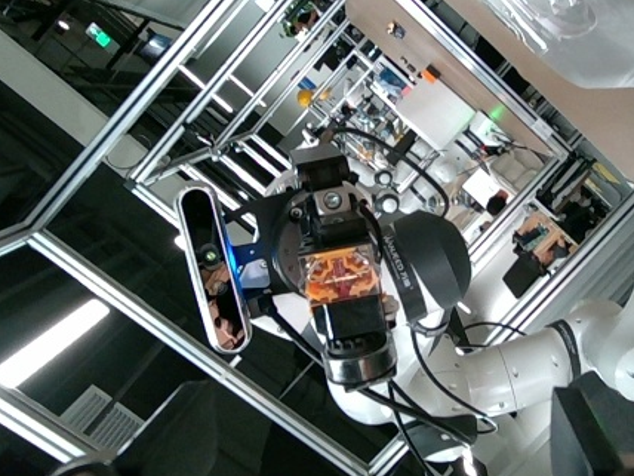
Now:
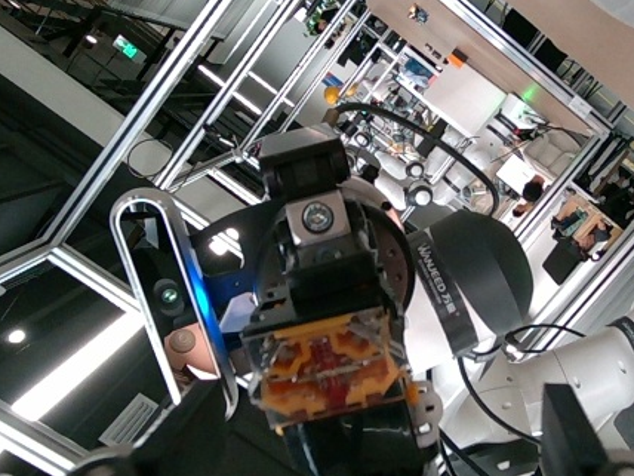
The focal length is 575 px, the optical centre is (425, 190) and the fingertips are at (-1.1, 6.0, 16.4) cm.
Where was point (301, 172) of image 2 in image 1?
[322, 174]
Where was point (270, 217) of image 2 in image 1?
[283, 205]
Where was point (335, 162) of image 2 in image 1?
[341, 169]
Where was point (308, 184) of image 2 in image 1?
[326, 181]
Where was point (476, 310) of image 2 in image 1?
[426, 287]
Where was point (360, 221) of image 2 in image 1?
[356, 204]
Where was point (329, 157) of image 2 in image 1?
[338, 166]
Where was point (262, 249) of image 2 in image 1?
[279, 227]
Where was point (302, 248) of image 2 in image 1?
[324, 217]
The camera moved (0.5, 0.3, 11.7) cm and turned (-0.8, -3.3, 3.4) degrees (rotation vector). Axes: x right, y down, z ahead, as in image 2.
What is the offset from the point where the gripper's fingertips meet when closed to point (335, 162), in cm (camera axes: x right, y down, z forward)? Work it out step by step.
Match in image 1: (341, 169)
Lens distortion: small
Without the rotation = (341, 169) rotated by (0.8, 3.3, -3.4) degrees = (373, 165)
Disparity in x = 373 − 335 = 38 px
Pixels from centre = 373 − 425 = -52 px
Depth = (focal length × move right − pixels from centre × move ahead) ÷ disparity = (575 × 0.5 − (-52) × 11.7) ÷ 38 = (287.5 − (-608.4)) ÷ 38 = 895.9 ÷ 38 = 23.6 cm
Right of the camera = (x − centre x) × depth ÷ focal length = (335 − 425) × 23.6 ÷ 575 = -3.7 cm
Down from the camera = (y − centre y) × depth ÷ focal length = (162 − 190) × 23.6 ÷ 575 = -1.1 cm
Offset = (right, down, depth) − fingertips = (-3.7, -1.1, 23.6) − (-1.1, 6.0, 16.4) = (-2.6, -7.1, 7.2) cm
Between the fingers? no
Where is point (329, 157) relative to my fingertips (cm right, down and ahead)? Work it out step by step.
Match in image 1: (338, 166)
Lens distortion: small
Without the rotation = (338, 166) rotated by (0.8, 3.3, -3.4) degrees = (370, 162)
Disparity in x = 370 − 329 = 41 px
Pixels from centre = 370 − 425 = -55 px
Depth = (focal length × move right − pixels from centre × move ahead) ÷ disparity = (575 × 0.5 − (-55) × 11.7) ÷ 41 = (287.5 − (-643.5)) ÷ 41 = 931 ÷ 41 = 22.7 cm
Right of the camera = (x − centre x) × depth ÷ focal length = (329 − 425) × 22.7 ÷ 575 = -3.8 cm
Down from the camera = (y − centre y) × depth ÷ focal length = (157 − 190) × 22.7 ÷ 575 = -1.3 cm
Offset = (right, down, depth) − fingertips = (-3.8, -1.3, 22.7) − (-1.1, 6.0, 16.4) = (-2.7, -7.3, 6.3) cm
Between the fingers? no
